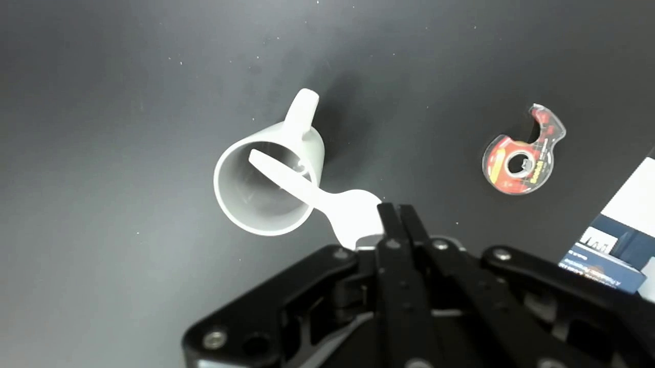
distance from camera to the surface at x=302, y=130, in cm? 33.0 centimeters
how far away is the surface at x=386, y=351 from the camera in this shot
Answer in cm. 7.5 centimeters
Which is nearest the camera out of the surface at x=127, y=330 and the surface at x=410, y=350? The surface at x=410, y=350
